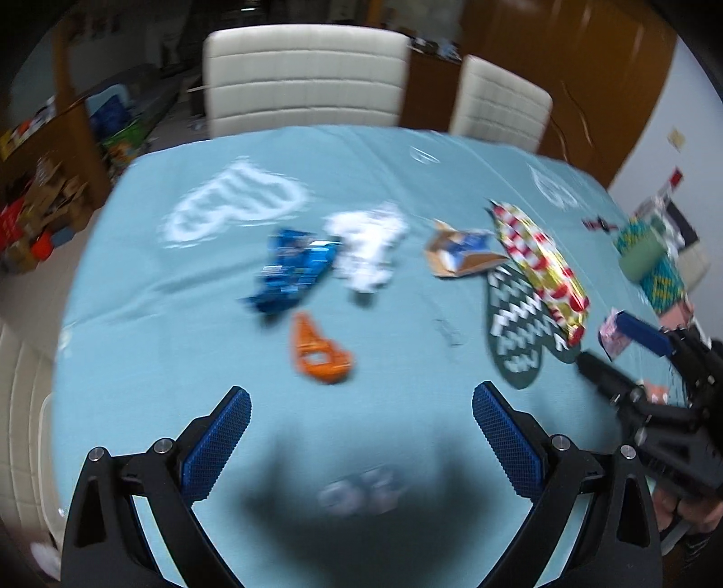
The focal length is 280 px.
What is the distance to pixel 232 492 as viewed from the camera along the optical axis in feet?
0.42

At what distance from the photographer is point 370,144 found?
37.6 centimetres

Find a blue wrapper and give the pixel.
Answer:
(293, 268)

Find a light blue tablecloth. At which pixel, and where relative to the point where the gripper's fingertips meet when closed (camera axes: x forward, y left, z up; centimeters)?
(383,172), offset (20.2, -2.9, 21.2)

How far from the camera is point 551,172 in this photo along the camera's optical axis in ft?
1.67

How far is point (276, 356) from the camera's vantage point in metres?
0.18

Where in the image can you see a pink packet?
(614,337)

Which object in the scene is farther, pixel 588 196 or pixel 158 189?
pixel 588 196

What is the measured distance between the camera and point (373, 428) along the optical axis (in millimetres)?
166

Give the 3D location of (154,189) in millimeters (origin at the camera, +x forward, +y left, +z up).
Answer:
(261, 268, 152)

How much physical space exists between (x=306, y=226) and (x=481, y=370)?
0.20m

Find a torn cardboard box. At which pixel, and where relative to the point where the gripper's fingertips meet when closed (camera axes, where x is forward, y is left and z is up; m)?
(461,253), offset (0.122, -0.097, 0.087)

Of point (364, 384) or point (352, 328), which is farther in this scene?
point (352, 328)

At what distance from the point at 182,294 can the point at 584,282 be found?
0.47 m

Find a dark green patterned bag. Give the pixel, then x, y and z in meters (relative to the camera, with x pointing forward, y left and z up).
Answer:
(516, 324), at (0.231, -0.145, -0.016)

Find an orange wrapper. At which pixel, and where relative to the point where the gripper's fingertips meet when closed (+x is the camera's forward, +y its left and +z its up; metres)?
(319,350), offset (0.050, 0.028, 0.006)

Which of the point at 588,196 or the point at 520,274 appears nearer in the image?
the point at 520,274

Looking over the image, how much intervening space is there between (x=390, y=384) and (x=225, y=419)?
0.399 feet

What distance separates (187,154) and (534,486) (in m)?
0.50

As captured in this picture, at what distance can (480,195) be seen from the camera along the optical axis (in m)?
0.35

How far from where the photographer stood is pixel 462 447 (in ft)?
0.54

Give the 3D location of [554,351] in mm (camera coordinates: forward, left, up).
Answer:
(222, -189, -43)

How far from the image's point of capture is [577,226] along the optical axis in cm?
38.4
